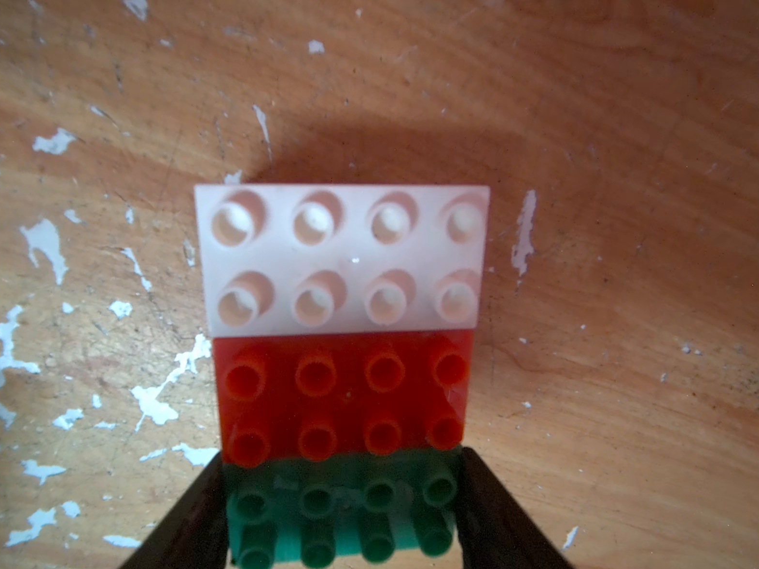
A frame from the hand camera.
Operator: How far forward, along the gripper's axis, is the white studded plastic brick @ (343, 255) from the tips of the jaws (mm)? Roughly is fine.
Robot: 8 millimeters
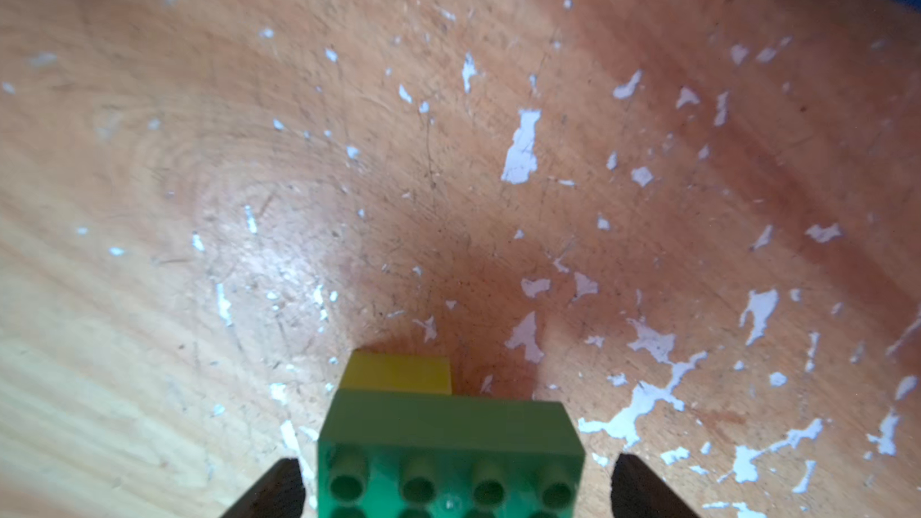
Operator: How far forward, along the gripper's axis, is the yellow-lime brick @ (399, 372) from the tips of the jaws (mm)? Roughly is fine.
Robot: 25 millimeters
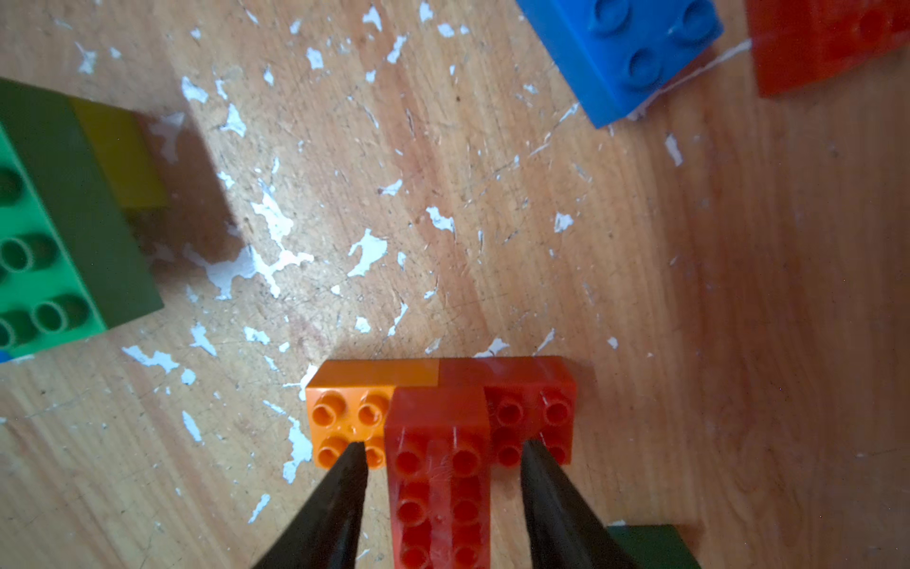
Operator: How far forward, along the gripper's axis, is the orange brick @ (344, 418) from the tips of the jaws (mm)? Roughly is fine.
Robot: 19 millimeters
